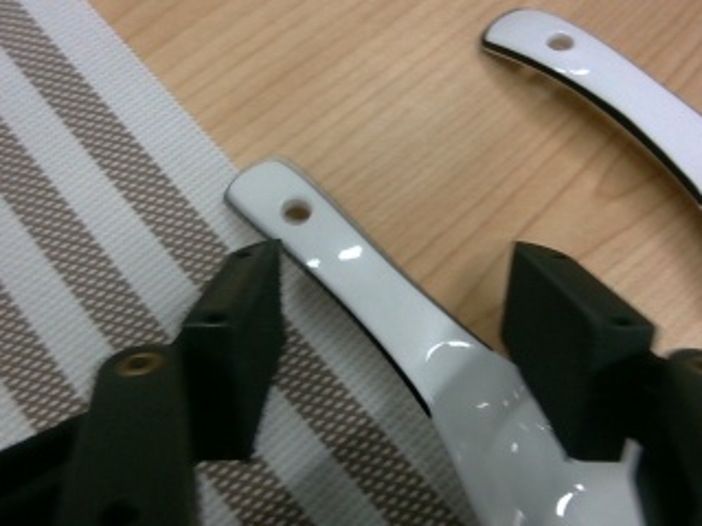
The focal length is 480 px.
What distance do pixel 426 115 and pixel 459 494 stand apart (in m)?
0.09

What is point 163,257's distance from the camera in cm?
11.3

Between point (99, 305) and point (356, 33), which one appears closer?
point (99, 305)

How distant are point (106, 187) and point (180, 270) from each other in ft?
0.10

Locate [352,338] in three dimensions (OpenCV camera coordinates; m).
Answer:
(0.000, 0.017, 0.108)

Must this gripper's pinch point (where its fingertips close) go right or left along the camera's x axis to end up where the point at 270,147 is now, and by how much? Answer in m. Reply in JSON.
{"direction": "left", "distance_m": 0.030}

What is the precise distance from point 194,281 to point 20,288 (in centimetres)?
4.1

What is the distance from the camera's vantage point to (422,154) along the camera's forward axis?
0.398 ft

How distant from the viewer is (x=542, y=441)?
8.4cm

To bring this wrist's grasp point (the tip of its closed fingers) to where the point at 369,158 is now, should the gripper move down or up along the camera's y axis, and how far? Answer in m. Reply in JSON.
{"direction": "up", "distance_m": 0.034}

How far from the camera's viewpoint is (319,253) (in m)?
0.11

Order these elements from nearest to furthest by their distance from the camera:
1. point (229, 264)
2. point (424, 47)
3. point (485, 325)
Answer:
point (229, 264), point (485, 325), point (424, 47)

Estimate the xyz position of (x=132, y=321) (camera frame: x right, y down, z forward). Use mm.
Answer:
(-50, 13, 109)

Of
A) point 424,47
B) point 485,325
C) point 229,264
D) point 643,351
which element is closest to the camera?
point 643,351

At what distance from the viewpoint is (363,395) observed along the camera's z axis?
0.342 ft

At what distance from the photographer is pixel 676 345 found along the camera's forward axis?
0.11 m

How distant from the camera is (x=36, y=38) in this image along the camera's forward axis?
13.1 centimetres

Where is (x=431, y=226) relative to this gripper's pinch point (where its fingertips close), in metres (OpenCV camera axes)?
(0.010, -0.016, 0.003)

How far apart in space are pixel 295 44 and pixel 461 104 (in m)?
0.05

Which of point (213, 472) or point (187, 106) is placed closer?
point (213, 472)

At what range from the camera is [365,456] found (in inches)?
3.97

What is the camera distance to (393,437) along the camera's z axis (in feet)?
0.33

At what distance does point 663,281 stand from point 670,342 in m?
0.01

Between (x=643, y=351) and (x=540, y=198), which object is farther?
(x=540, y=198)

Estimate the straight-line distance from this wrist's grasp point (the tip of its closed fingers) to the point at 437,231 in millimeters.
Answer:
19

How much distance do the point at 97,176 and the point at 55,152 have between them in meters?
0.01

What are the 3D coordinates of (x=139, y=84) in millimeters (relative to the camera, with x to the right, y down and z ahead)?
(-57, -48, 127)
